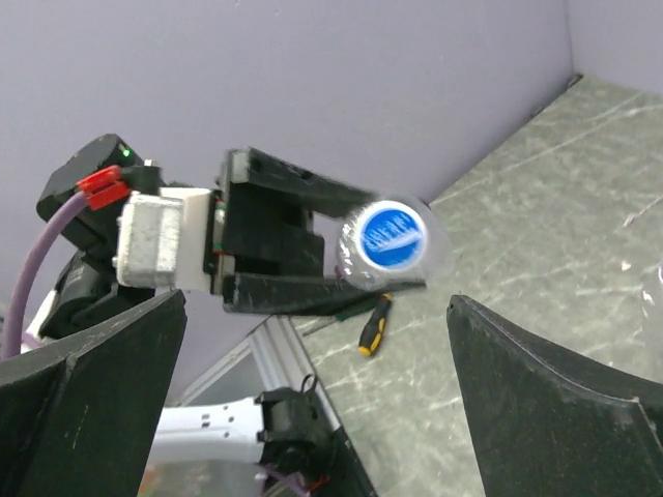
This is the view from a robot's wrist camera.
How much further from the lens than pixel (64, 401) is pixel (396, 323)? I need it in meters. Round it. Just the number.
=> 0.63
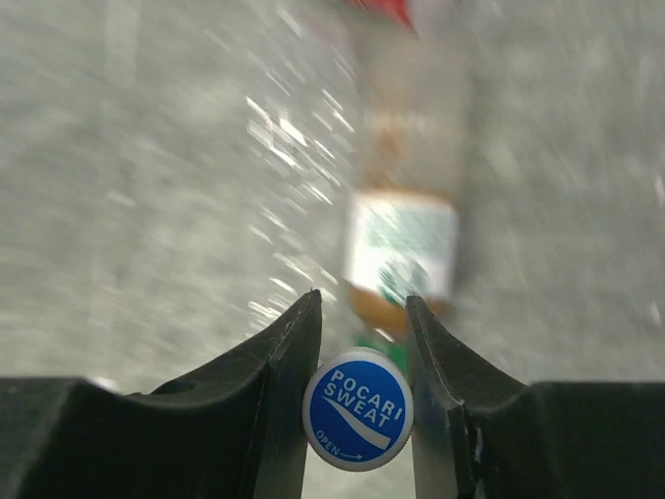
How much further from the lens than pixel (546, 71) is pixel (296, 67)? I need it in meters. Round it. Just the number.
=> 0.04
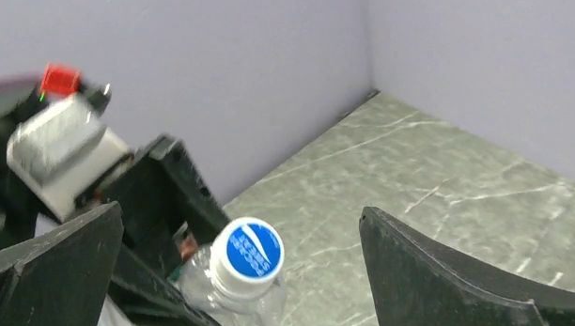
How much further from the lens than pixel (373, 222) is pixel (37, 37)? I need it in meters. Round it. Just the number.
=> 0.41
